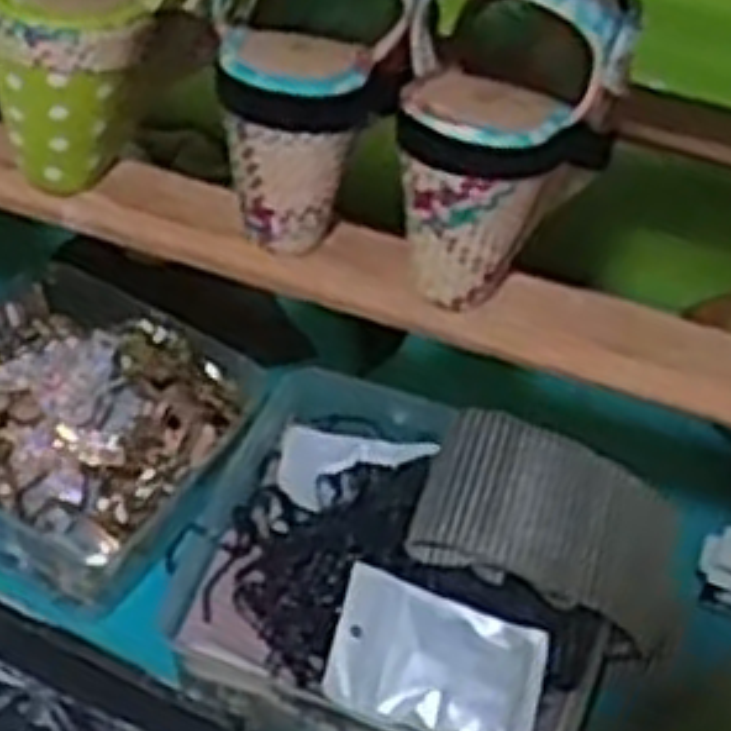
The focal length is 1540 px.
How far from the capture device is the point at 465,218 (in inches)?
22.48

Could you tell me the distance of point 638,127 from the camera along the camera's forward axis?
28.78 inches

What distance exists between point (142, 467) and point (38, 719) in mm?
233

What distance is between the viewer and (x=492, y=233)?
1.895 feet

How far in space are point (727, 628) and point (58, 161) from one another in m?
0.430

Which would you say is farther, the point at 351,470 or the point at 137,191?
the point at 351,470

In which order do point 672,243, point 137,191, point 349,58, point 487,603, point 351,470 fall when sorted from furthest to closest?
point 672,243 → point 351,470 → point 487,603 → point 137,191 → point 349,58

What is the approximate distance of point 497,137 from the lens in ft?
1.777

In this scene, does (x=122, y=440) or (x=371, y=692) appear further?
(x=122, y=440)

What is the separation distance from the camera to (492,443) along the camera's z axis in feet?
2.527

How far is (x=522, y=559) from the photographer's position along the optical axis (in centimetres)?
74.1

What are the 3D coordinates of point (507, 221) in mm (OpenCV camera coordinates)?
(53, -54, 576)

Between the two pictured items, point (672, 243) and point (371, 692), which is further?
point (672, 243)

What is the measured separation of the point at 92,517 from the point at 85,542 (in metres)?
0.015

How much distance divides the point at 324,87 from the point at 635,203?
0.434 m

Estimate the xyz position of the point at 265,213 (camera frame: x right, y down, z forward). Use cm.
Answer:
(-4.0, -6.0, 60.8)

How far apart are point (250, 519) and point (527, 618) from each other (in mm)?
150

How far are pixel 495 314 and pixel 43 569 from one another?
11.36 inches

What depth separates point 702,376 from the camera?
610 mm

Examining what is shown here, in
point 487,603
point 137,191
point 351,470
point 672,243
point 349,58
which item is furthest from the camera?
point 672,243

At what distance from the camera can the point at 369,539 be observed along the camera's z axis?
768 mm

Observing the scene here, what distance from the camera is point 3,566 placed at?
2.550 ft

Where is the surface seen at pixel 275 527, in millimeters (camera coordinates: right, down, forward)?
(-46, 83, 792)
